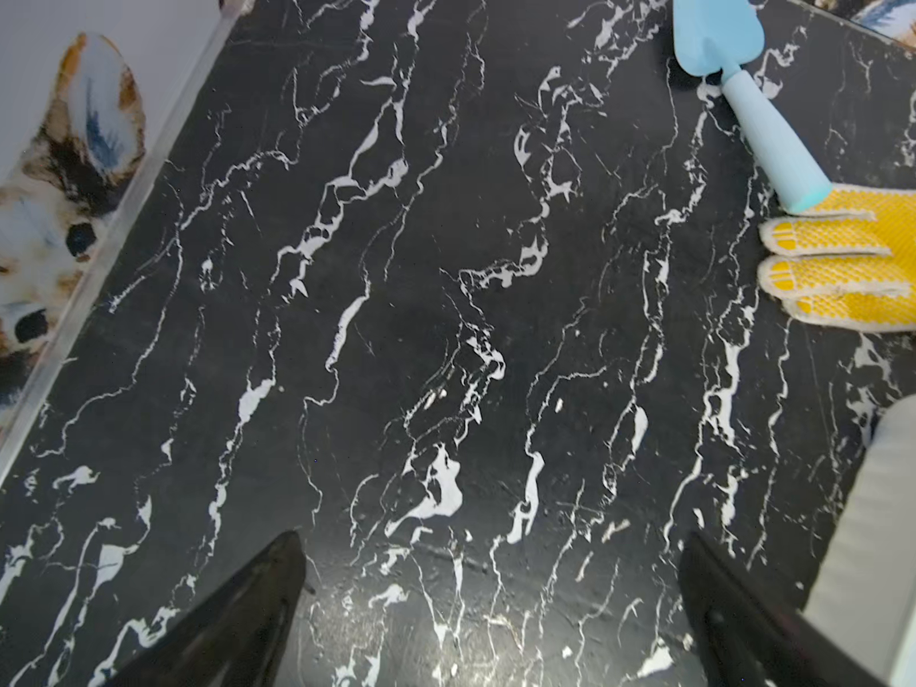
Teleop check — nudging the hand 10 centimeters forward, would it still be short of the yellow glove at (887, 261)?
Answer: Yes
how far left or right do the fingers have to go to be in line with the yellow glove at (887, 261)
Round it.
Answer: Right: 26 centimeters
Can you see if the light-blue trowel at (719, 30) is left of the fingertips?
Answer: No
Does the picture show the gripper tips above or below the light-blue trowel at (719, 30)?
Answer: Below
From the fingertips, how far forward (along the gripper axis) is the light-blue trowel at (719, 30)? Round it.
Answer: 27 centimeters
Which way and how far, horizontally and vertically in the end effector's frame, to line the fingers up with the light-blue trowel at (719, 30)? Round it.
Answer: Right: 16 centimeters / up: 15 centimeters
